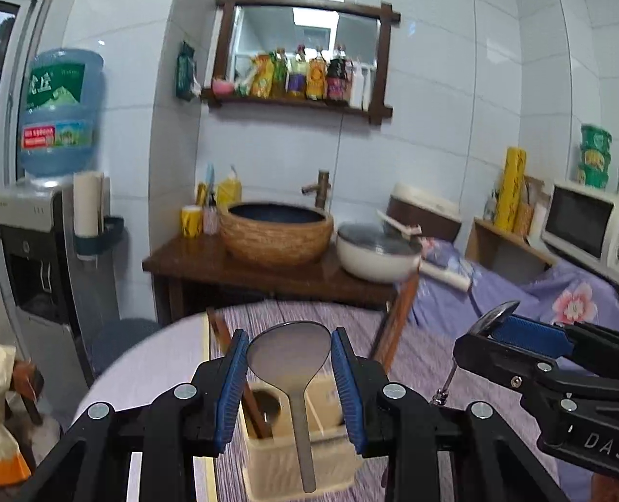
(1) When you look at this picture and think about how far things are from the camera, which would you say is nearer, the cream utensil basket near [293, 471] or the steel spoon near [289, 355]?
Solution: the steel spoon
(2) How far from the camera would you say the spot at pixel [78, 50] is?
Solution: 48.9cm
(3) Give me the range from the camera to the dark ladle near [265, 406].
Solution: 25.3cm
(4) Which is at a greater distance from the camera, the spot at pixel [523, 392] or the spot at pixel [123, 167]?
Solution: the spot at pixel [123, 167]
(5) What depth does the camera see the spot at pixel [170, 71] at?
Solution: 77.0cm
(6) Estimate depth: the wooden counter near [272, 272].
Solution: 87.7cm
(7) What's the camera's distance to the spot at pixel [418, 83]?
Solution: 107.0cm
